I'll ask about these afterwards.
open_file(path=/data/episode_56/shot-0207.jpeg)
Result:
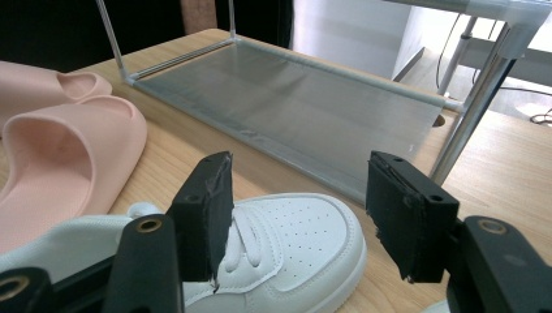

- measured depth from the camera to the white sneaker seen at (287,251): 17.9 centimeters
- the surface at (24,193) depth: 26.5 centimeters
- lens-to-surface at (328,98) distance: 44.2 centimeters
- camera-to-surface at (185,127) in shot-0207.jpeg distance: 38.3 centimeters
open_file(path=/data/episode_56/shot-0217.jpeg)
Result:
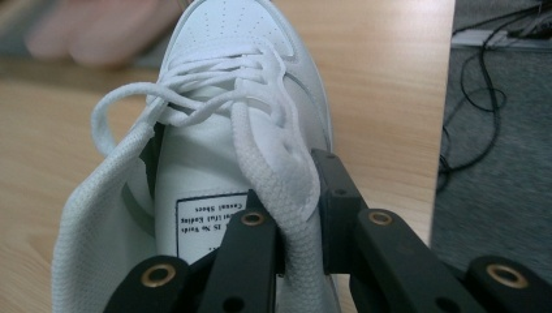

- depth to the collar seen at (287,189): 8.0 centimeters
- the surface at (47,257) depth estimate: 22.1 centimeters
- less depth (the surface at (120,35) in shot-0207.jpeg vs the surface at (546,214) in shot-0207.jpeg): the surface at (546,214) in shot-0207.jpeg
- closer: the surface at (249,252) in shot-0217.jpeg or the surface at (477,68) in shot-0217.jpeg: the surface at (249,252) in shot-0217.jpeg
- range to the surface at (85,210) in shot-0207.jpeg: 24.5 centimeters
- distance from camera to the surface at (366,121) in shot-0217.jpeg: 22.3 centimeters
